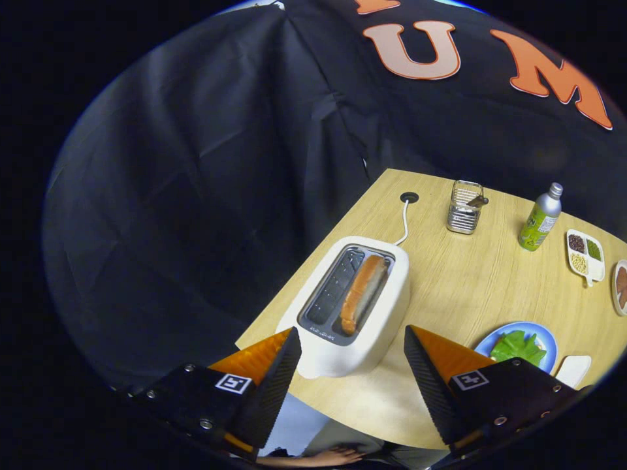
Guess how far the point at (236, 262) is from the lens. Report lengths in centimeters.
76.2
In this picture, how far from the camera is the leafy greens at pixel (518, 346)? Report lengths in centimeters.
17.5
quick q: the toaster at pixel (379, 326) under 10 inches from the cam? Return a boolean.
true
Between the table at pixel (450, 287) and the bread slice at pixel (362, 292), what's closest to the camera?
bread slice
